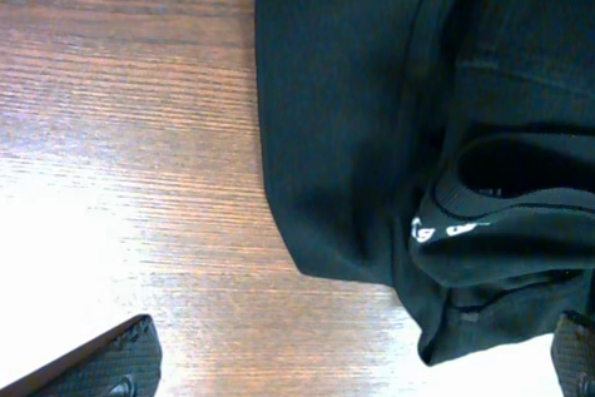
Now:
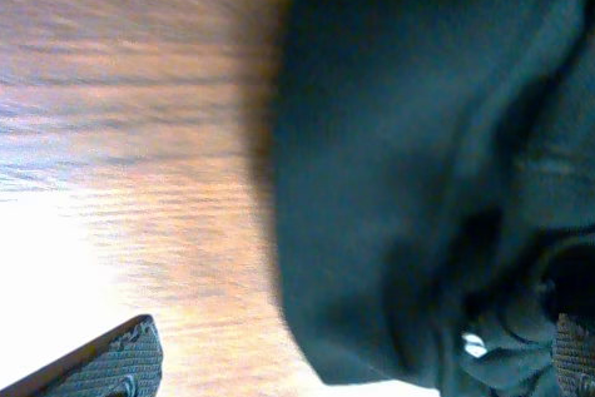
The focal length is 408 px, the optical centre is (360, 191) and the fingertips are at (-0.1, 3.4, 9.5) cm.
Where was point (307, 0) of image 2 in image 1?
out of view
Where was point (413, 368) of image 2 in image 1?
[372, 258]
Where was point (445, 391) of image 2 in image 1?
[399, 286]
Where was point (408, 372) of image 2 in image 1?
[368, 262]
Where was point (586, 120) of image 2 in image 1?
[510, 19]
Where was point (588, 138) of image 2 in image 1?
[511, 36]
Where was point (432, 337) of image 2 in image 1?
[388, 229]
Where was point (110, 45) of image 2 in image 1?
out of view
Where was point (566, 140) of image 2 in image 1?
[493, 37]
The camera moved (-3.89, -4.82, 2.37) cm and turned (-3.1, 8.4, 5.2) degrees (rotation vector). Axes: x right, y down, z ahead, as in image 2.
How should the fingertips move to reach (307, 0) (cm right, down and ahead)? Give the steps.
Match in image 1: out of view, so can't triangulate
Estimated depth: about 10.1 cm
Right of the camera = (x - centre x) * depth / focal length = (307 - 360) * 10.1 / 408 = -1.3 cm
Down from the camera = (y - centre y) * depth / focal length = (0 - 191) * 10.1 / 408 = -4.7 cm
From the fingertips = (right, down, depth) - fingertips = (-1.3, -4.7, 10.1) - (-0.1, 3.4, 9.5) = (-1.2, -8.1, 0.6) cm
Between the fingers? no
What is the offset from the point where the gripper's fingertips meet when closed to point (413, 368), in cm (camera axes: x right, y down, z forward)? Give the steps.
Match in image 1: (372, 258)
Lens distortion: small
Without the rotation = (372, 258) rotated by (3.1, -8.4, -5.2) degrees = (317, 237)
Parallax in y = 237 - 368 = -131 px
Pixels from centre = 237 - 191 = 46 px
Depth = (focal length * move down - pixels from centre * move ahead) / parallax = (408 * (-4.82) - 46 * 2.37) / (-131) = (-1966.56 - 109.02) / (-131) = -2075.58 / (-131) = 15.8 cm
Right of the camera = (x - centre x) * depth / focal length = (413 - 360) * 15.8 / 408 = 2.1 cm
Down from the camera = (y - centre y) * depth / focal length = (368 - 191) * 15.8 / 408 = 6.9 cm
From the fingertips = (right, down, depth) - fingertips = (2.1, 6.9, 15.8) - (-0.1, 3.4, 9.5) = (2.2, 3.5, 6.3) cm
Between the fingers? no
